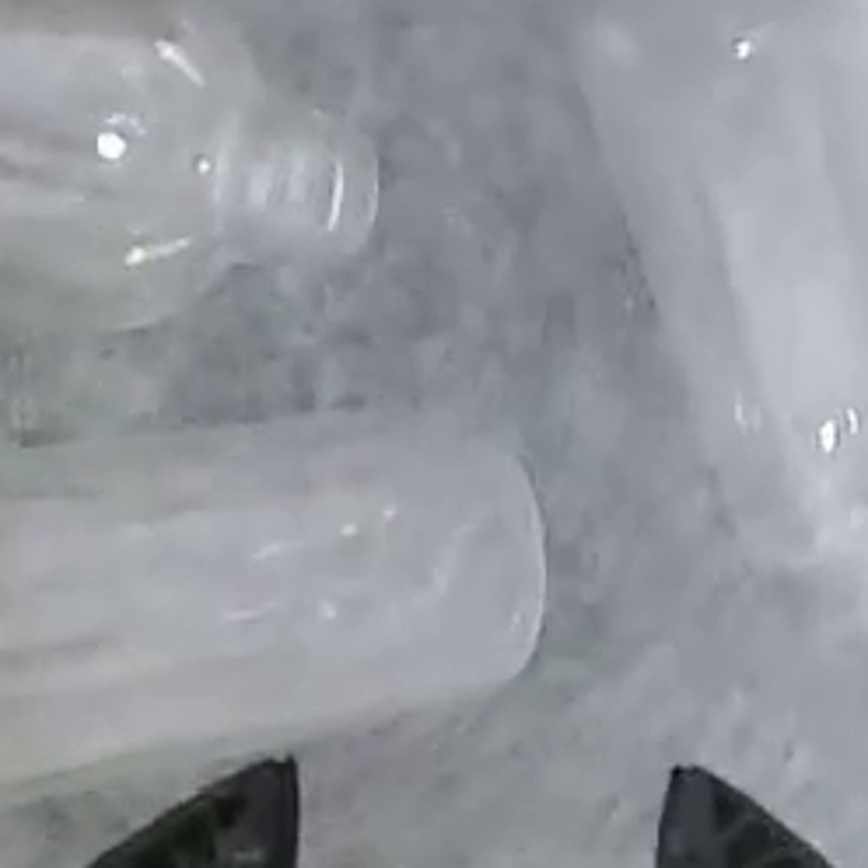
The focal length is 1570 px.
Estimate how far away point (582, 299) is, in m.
0.248
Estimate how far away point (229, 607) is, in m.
0.227
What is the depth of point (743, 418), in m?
0.272
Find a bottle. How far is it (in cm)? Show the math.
Position in the image: (50, 621)
Opposite edges: (33, 457), (94, 773)
Apparent span = √((94 - 33)² + (773 - 457)²) = 322 px
Actual span ≈ 4.6 cm
Depth = focal length · actual span / apparent span = 1570 · 4.6 / 322 = 22.4 cm
